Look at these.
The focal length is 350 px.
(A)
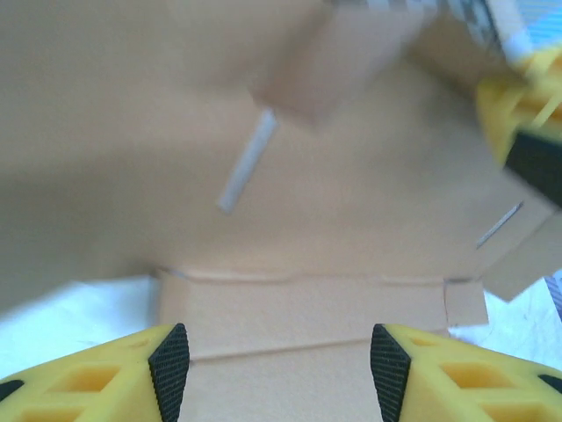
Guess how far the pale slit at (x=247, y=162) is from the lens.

Approximately 17.5 cm

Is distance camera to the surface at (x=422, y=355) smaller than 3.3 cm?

No

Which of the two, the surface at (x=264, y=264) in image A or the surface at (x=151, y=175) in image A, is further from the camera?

The surface at (x=264, y=264) in image A

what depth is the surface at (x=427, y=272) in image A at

Approximately 34.2 cm

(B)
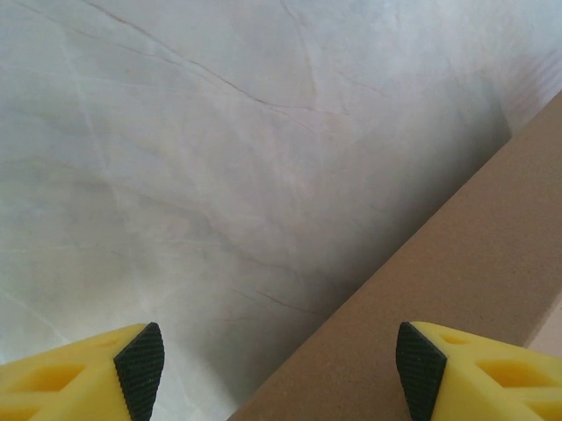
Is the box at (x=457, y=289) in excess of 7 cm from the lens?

Yes

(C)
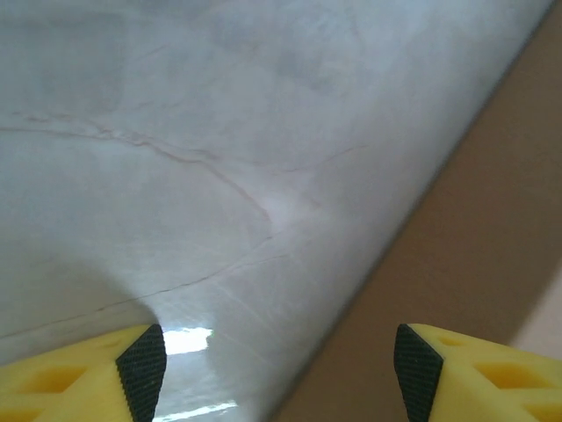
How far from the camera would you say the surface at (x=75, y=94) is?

Approximately 6.5 cm

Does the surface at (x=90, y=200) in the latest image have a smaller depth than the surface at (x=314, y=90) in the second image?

Yes

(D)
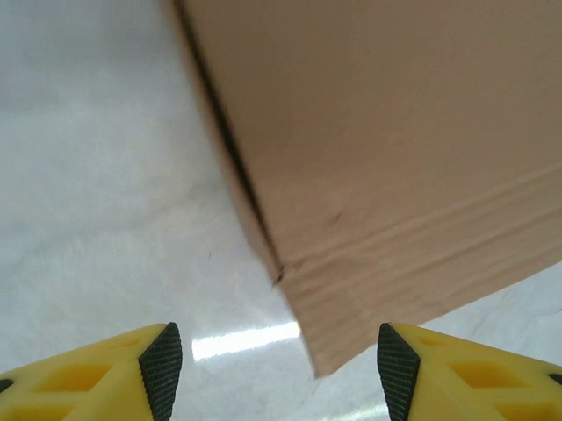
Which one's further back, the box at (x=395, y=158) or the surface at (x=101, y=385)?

The box at (x=395, y=158)

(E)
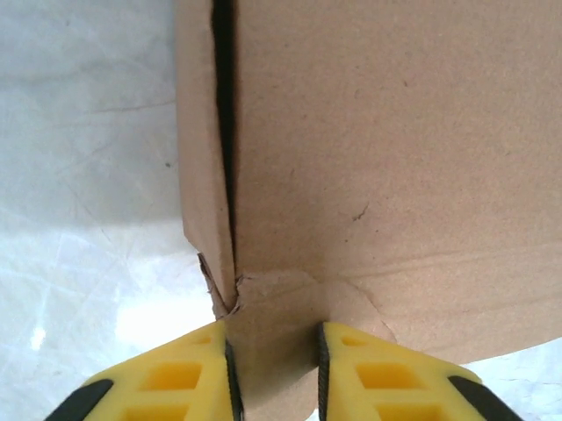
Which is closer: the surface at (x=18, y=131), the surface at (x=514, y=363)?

The surface at (x=18, y=131)

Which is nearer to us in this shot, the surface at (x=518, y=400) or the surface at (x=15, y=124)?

The surface at (x=15, y=124)

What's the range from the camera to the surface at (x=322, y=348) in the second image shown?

Approximately 11.8 cm

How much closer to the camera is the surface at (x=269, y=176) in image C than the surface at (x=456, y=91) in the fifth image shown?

2.1 cm

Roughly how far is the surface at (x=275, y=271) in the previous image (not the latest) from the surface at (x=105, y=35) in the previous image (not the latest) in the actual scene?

Approximately 14.6 cm

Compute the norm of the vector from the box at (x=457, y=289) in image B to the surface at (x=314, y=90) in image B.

Approximately 8.7 cm

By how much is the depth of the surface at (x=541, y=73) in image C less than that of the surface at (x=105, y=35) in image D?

3.6 cm

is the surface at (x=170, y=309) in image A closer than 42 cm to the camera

Yes

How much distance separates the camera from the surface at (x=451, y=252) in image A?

Approximately 32.5 cm

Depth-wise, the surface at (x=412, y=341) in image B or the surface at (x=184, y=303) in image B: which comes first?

The surface at (x=412, y=341) in image B

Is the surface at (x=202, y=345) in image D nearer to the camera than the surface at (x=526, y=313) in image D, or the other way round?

The surface at (x=202, y=345) in image D

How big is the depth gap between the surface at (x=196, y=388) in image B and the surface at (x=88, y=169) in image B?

Approximately 3.1 cm

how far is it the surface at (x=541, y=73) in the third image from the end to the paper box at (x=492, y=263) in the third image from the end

Approximately 7.4 cm

